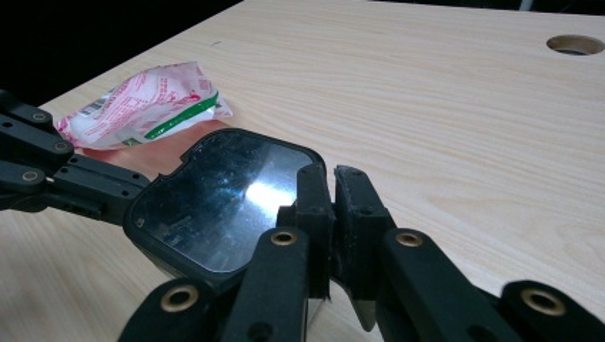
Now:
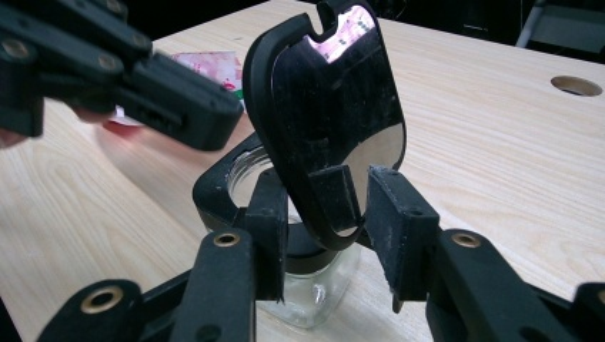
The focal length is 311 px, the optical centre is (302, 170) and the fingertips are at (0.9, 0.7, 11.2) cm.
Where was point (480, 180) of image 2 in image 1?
[467, 165]
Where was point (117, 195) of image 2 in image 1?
[95, 223]
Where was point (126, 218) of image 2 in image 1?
[102, 246]
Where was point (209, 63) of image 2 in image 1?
[178, 74]
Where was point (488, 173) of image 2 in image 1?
[477, 155]
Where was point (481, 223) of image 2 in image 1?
[468, 213]
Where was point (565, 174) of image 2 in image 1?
[563, 147]
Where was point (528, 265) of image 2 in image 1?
[521, 256]
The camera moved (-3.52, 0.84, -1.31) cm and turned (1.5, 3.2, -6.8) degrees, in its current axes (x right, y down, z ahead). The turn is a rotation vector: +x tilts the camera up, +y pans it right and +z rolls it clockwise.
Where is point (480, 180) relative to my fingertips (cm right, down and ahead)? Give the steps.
Match in image 1: (467, 165)
Lens distortion: small
With the camera's turn undone = (467, 165) rotated by (-1.5, -3.2, 6.8) degrees = (444, 191)
Disparity in x = 444 - 480 = -36 px
Pixels from centre = 444 - 302 = 142 px
Depth = (focal length * move right - pixels from centre * move ahead) / disparity = (311 * (-3.52) - 142 * (-1.31)) / (-36) = (-1094.72 - (-186.02)) / (-36) = -908.7 / (-36) = 25.2 cm
Right of the camera = (x - centre x) * depth / focal length = (480 - 302) * 25.2 / 311 = 14.4 cm
Down from the camera = (y - centre y) * depth / focal length = (180 - 170) * 25.2 / 311 = 0.8 cm
Offset = (right, down, depth) - fingertips = (14.4, 0.8, 25.2) - (0.9, 0.7, 11.2) = (13.5, 0.1, 14.0) cm
If I closed now, would that point be between the fingertips? no
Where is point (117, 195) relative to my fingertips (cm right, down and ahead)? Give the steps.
Match in image 1: (95, 223)
Lens distortion: small
With the camera's turn undone = (95, 223) rotated by (-1.5, -3.2, 6.8) degrees = (62, 207)
Disparity in x = 62 - 117 = -55 px
Pixels from centre = 62 - 302 = -240 px
Depth = (focal length * move right - pixels from centre * move ahead) / disparity = (311 * (-3.52) - (-240) * (-1.31)) / (-55) = (-1094.72 - 314.4) / (-55) = -1409.12 / (-55) = 25.6 cm
Right of the camera = (x - centre x) * depth / focal length = (117 - 302) * 25.6 / 311 = -15.2 cm
Down from the camera = (y - centre y) * depth / focal length = (195 - 170) * 25.6 / 311 = 2.1 cm
Offset = (right, down, depth) - fingertips = (-15.2, 2.1, 25.6) - (0.9, 0.7, 11.2) = (-16.1, 1.4, 14.4) cm
If I closed now, would that point be between the fingertips? no
